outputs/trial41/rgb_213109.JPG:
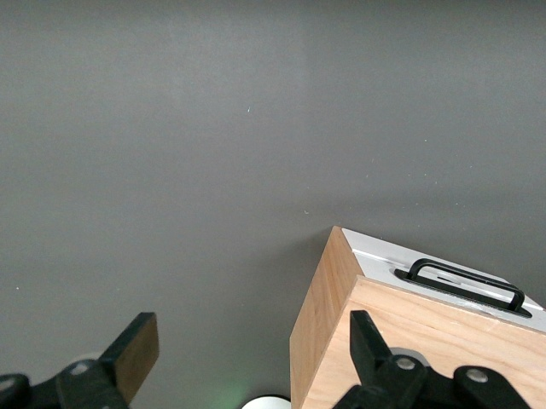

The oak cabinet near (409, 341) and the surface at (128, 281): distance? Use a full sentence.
The surface at (128, 281) lies at a distance from the oak cabinet near (409, 341) of about 51.5 centimetres.

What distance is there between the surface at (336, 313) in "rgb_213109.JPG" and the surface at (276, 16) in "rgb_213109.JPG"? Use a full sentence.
The surface at (336, 313) in "rgb_213109.JPG" and the surface at (276, 16) in "rgb_213109.JPG" are 45.7 centimetres apart.

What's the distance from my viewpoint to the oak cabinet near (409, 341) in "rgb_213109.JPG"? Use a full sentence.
The oak cabinet near (409, 341) in "rgb_213109.JPG" appears at a camera distance of 42.1 centimetres.

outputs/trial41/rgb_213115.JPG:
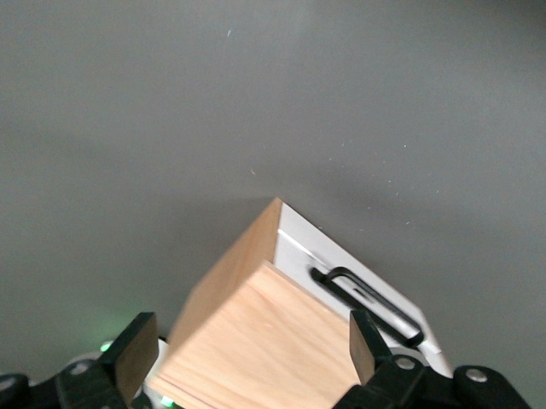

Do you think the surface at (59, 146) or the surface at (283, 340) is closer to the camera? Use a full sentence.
Comparing the surface at (59, 146) and the surface at (283, 340), the smaller distance from the camera belongs to the surface at (283, 340).

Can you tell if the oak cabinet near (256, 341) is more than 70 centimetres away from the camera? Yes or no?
No

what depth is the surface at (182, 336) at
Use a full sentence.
The surface at (182, 336) has a depth from the camera of 44.5 centimetres.

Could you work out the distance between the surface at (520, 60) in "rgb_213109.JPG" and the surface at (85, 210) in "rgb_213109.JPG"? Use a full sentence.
The direct distance between the surface at (520, 60) in "rgb_213109.JPG" and the surface at (85, 210) in "rgb_213109.JPG" works out to 78.9 centimetres.

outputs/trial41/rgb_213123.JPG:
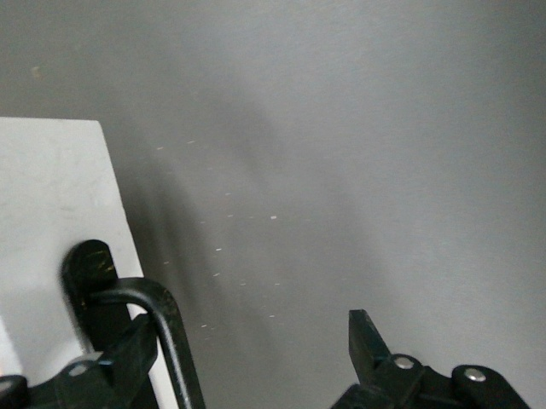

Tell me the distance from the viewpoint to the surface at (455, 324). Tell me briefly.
The camera depth at the surface at (455, 324) is 29.0 centimetres.

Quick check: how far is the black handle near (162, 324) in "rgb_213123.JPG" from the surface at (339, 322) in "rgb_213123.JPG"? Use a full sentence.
Measured point to point, the black handle near (162, 324) in "rgb_213123.JPG" and the surface at (339, 322) in "rgb_213123.JPG" are 20.6 centimetres apart.

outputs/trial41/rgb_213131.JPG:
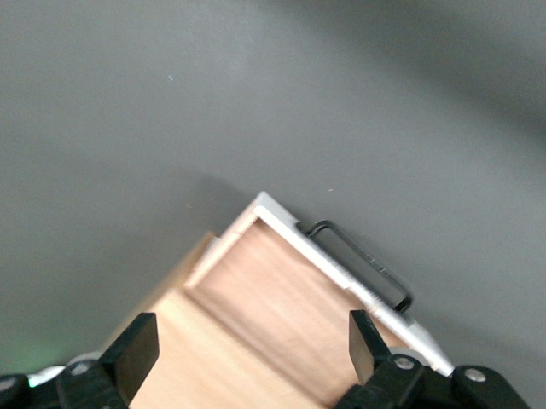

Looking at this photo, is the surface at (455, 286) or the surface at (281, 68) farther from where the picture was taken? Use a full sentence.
As for the surface at (455, 286) and the surface at (281, 68), the farther away is the surface at (455, 286).

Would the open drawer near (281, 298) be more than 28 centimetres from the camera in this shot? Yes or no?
Yes

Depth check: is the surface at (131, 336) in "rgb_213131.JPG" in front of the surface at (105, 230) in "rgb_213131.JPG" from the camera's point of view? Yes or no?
Yes

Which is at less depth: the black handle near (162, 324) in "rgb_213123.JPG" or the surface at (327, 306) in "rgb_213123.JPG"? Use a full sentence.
Between the surface at (327, 306) in "rgb_213123.JPG" and the black handle near (162, 324) in "rgb_213123.JPG", the nearer to the camera turns out to be the black handle near (162, 324) in "rgb_213123.JPG".

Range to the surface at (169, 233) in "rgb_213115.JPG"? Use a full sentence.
The distance between the lens and the surface at (169, 233) in "rgb_213115.JPG" is 58.9 centimetres.

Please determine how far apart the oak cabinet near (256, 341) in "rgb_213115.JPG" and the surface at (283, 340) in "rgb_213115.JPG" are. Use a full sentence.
As the crow flies, the oak cabinet near (256, 341) in "rgb_213115.JPG" to the surface at (283, 340) in "rgb_213115.JPG" is 3.3 centimetres.

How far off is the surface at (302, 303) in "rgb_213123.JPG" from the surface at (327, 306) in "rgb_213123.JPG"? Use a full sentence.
Measured point to point, the surface at (327, 306) in "rgb_213123.JPG" and the surface at (302, 303) in "rgb_213123.JPG" are 2.3 centimetres apart.

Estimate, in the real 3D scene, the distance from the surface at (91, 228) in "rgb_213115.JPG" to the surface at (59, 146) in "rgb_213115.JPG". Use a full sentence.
The estimated distance from the surface at (59, 146) in "rgb_213115.JPG" to the surface at (91, 228) in "rgb_213115.JPG" is 15.1 centimetres.

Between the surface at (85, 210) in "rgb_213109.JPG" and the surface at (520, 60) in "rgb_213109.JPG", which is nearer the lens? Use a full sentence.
Of the surface at (520, 60) in "rgb_213109.JPG" and the surface at (85, 210) in "rgb_213109.JPG", the one in front from the camera's view is the surface at (520, 60) in "rgb_213109.JPG".

